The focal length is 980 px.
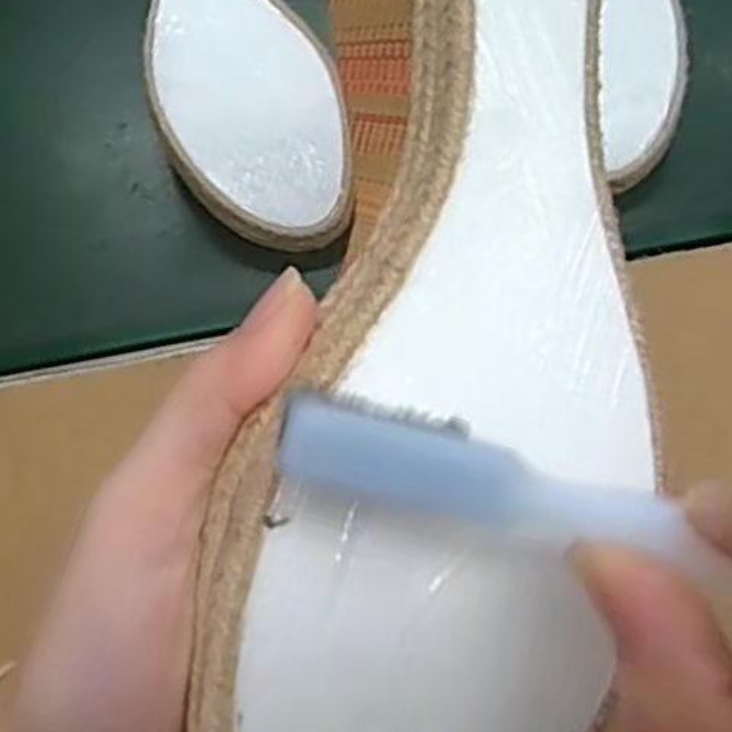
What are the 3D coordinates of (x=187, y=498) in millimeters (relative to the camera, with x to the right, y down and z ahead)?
(-33, 24, 187)

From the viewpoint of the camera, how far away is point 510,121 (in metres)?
0.202

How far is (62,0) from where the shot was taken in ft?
1.723

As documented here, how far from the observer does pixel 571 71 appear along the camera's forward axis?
8.25 inches

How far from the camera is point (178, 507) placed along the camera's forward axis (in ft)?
0.610

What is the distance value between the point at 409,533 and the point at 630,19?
34.8 cm

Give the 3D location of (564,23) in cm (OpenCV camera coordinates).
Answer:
(4.4, -7.6, 21.0)

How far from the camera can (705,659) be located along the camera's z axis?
0.498ft

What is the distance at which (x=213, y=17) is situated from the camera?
1.471ft

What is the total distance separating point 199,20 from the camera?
1.463 feet

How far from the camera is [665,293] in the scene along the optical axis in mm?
425

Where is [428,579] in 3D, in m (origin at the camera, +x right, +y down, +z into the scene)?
(0.011, 0.038, 0.187)

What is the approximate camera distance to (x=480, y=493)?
15.8 cm
